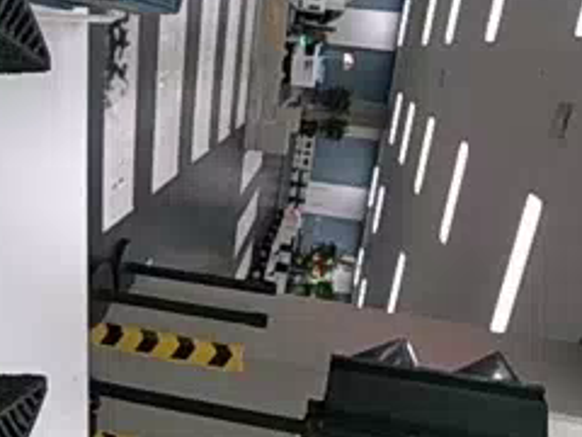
**depth from camera for pixel (258, 173)
(1) 8.8m
(2) 13.4m
(3) 5.7m**
1

**pixel (195, 129) further than 10m from cam
(1) No
(2) Yes**
1

**Which has the larger distance to the camera, pixel (234, 91) or pixel (411, 430)?
(1) pixel (234, 91)
(2) pixel (411, 430)**
1

**Which is farther out, pixel (183, 95) or pixel (236, 319)?
(1) pixel (183, 95)
(2) pixel (236, 319)**
1

**Give the depth of pixel (568, 287) relative to the camera.
(1) 7.2m
(2) 3.5m**
2

**Compute the norm of the vector from pixel (195, 129) to pixel (258, 173).
(1) 1.7m
(2) 4.7m
(3) 2.8m**
2

**how far apart pixel (411, 430) and pixel (234, 91)
(1) 4.3m
(2) 0.9m
(3) 2.0m**
1

